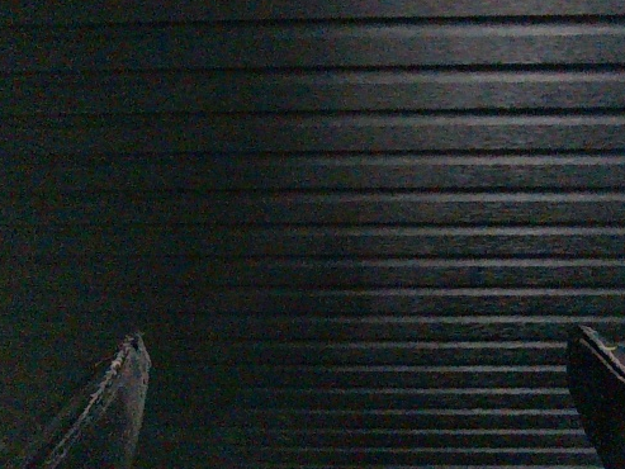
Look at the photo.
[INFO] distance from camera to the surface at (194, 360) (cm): 35.9
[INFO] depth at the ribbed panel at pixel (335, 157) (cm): 28.0
